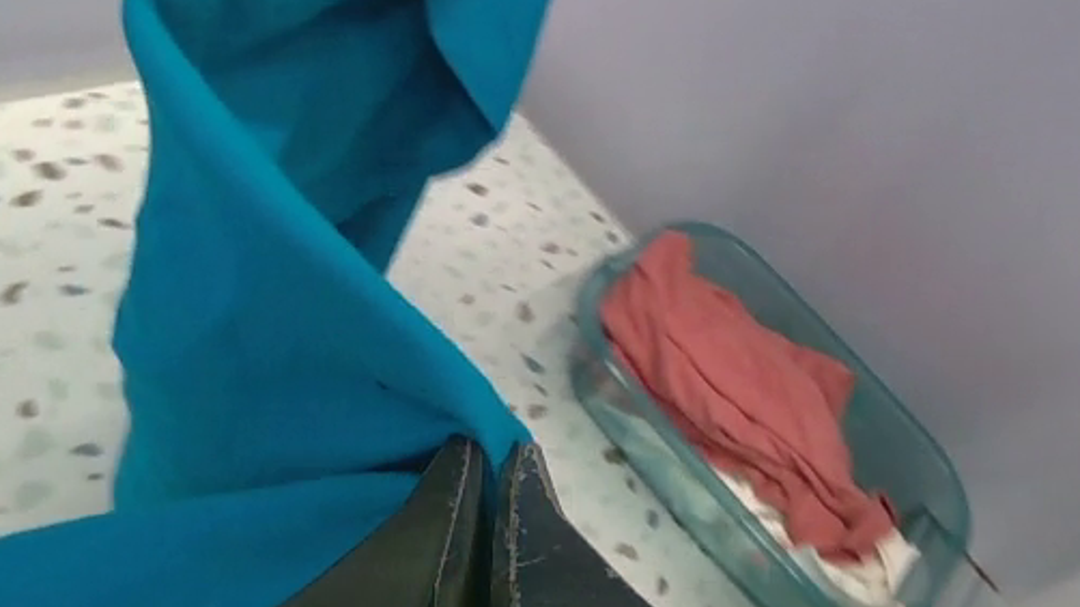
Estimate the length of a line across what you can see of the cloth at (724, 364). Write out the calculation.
Physical size: about 30.9 cm
Edge pixels: (627, 273), (894, 525)
Size in the image = sqrt((894 - 627)^2 + (525 - 273)^2) = 367 px
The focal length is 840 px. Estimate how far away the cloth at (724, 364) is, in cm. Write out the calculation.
Distance = focal length * physical size / size in the image = 840 * 30.9 / 367 = 70.7 cm
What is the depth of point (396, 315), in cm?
14.7
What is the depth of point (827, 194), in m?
0.75
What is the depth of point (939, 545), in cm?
69.5
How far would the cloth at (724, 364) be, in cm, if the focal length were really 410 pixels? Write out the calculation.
Distance = focal length * physical size / size in the image = 410 * 30.9 / 367 = 34.5 cm
